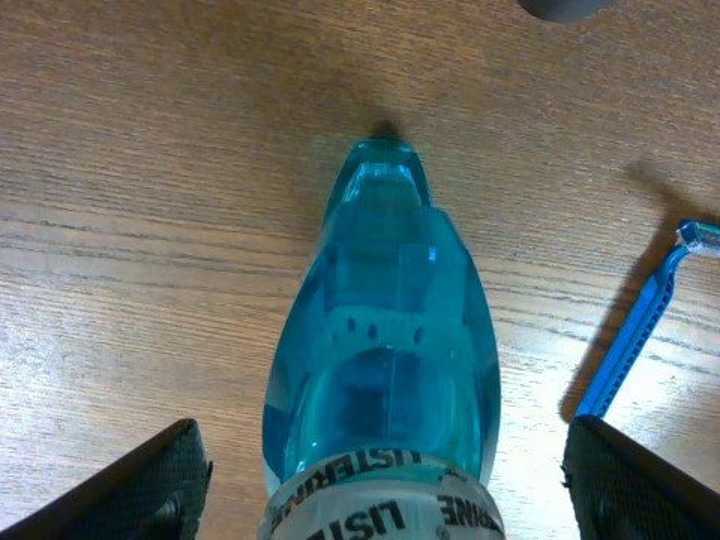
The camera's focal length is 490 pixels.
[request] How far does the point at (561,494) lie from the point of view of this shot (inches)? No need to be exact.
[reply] Roughly 10 in from the viewpoint.
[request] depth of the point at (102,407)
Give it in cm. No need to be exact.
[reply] I'd estimate 23 cm.
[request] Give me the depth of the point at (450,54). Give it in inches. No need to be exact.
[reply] Maybe 7 in.
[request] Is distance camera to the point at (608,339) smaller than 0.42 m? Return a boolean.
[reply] true
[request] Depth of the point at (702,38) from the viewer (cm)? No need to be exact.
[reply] It's roughly 17 cm from the lens.
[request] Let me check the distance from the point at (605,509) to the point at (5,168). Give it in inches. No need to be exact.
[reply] The distance is about 9 in.
